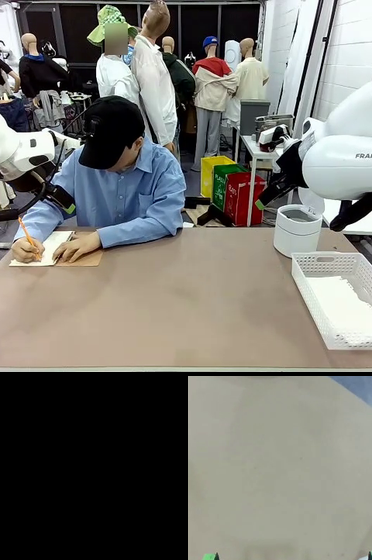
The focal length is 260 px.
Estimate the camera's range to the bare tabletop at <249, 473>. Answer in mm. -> 474 millimetres
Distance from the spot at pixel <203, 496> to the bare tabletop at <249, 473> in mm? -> 95 millimetres
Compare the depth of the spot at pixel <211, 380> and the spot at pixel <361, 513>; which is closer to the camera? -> the spot at pixel <361, 513>
